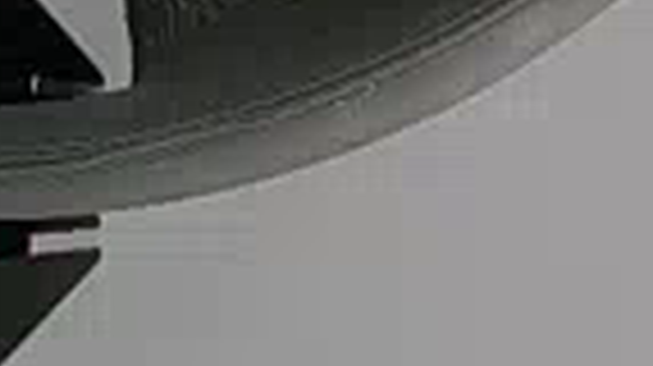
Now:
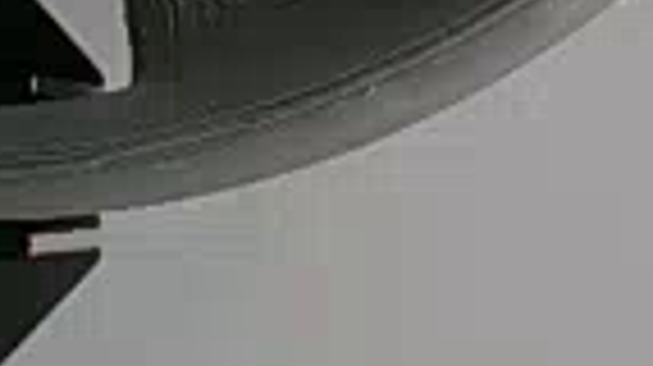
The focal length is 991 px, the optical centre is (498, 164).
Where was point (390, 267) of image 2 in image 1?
out of view
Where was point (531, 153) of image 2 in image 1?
out of view
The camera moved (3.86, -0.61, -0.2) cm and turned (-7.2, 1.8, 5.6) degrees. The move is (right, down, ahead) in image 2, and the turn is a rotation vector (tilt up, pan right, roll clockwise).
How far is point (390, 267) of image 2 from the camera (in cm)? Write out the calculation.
Same point in image 1: out of view, so can't triangulate
Depth by eye ≈ 37.6 cm
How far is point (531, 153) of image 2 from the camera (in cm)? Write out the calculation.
Same point in image 1: out of view, so can't triangulate
Depth by eye ≈ 37.1 cm
